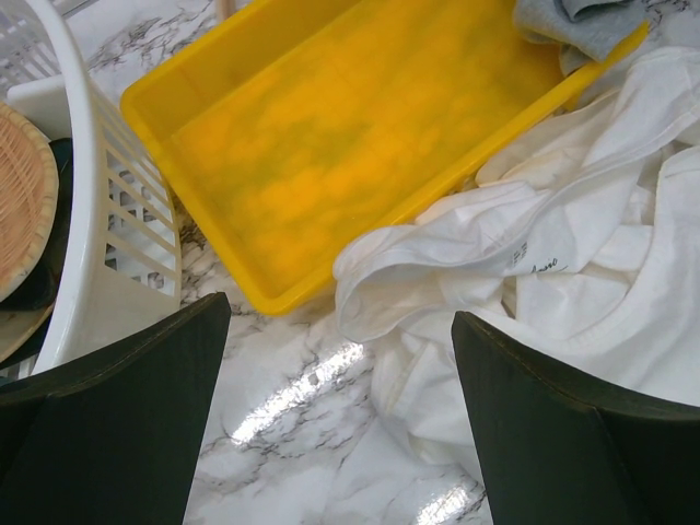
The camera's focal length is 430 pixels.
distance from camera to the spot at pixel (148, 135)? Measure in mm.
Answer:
352mm.
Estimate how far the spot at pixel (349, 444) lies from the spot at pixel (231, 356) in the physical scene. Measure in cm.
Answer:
12.1cm.
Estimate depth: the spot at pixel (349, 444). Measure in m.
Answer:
0.331m.
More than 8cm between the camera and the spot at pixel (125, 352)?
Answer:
Yes.
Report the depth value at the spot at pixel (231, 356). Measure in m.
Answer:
0.359m.
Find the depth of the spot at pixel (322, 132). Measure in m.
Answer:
0.403m.
